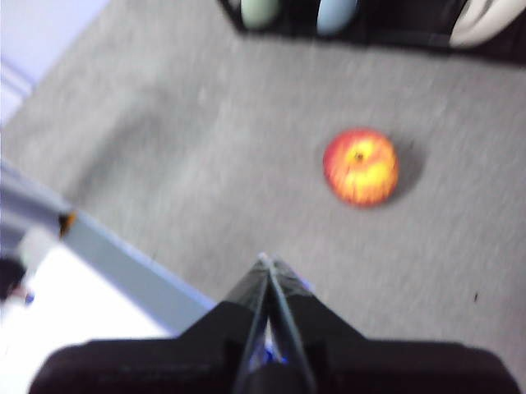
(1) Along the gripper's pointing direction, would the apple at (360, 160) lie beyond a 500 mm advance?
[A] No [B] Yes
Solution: [A] No
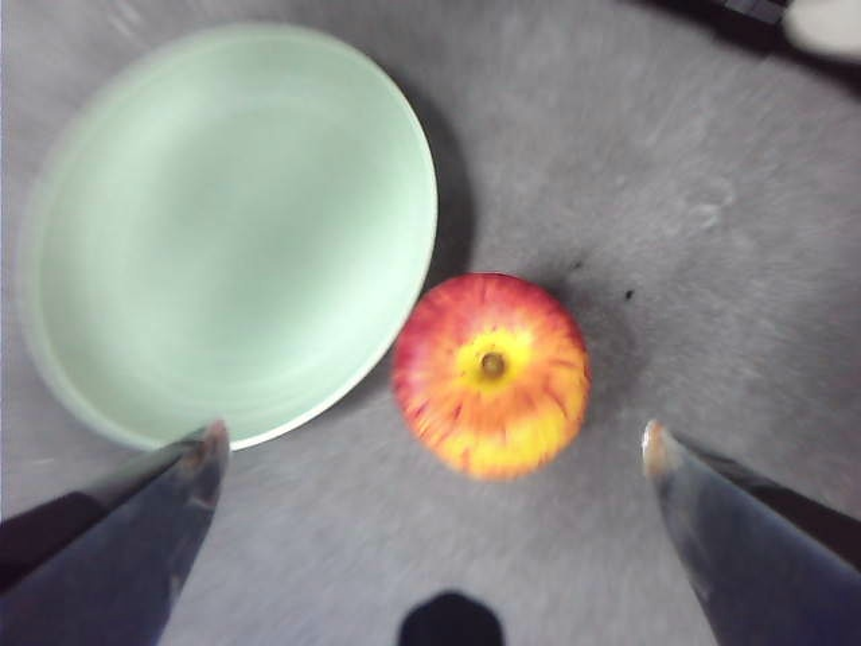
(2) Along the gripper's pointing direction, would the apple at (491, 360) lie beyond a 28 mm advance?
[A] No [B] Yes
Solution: [B] Yes
